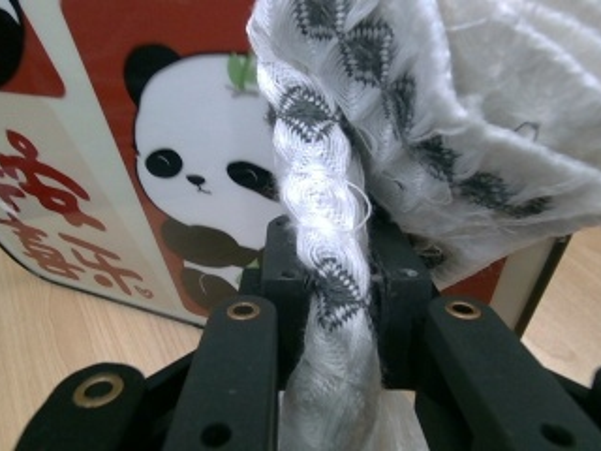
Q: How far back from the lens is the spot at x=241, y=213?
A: The depth is 0.146 m.
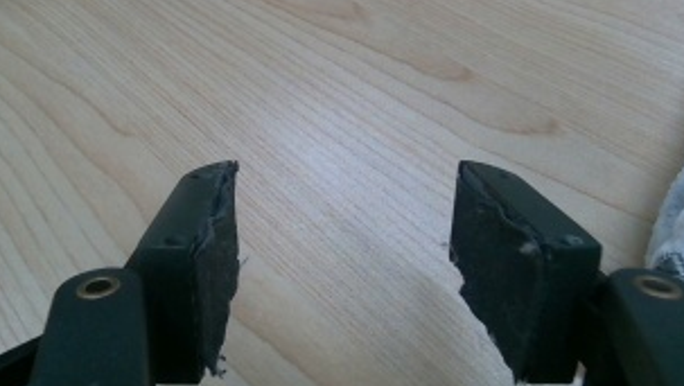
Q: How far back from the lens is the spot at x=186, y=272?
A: The depth is 0.069 m.
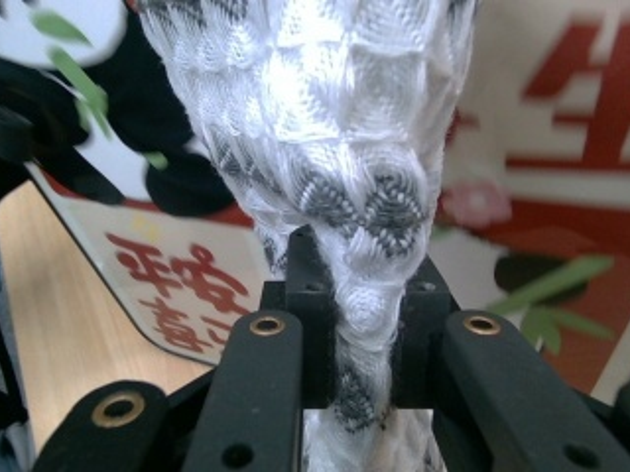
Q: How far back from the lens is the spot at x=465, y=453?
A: The depth is 0.068 m.
